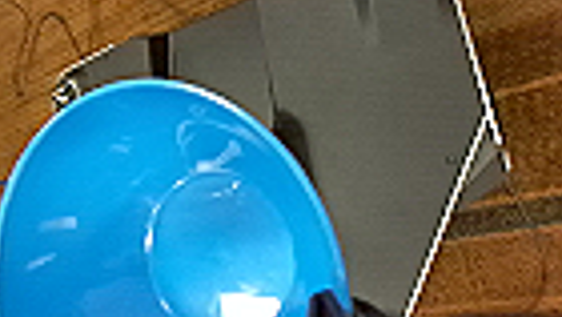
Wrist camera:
Query: How much further from the lens than the spot at (190,114) is the spot at (186,202) (cm)? Roughly is fine.
Result: Approx. 3 centimetres.
Query: How much further from the lens than the spot at (54,194) is the spot at (351,282) (cm)? Roughly is fine.
Result: Approx. 23 centimetres.
Query: Report the depth difference of the spot at (495,174) with respect to the spot at (46,150). Report lengths in cm. Roughly is fine.
Result: Approx. 24 centimetres.
Query: The spot at (371,30) is less than 20 centimetres from camera, true? (yes/no)
Result: No.
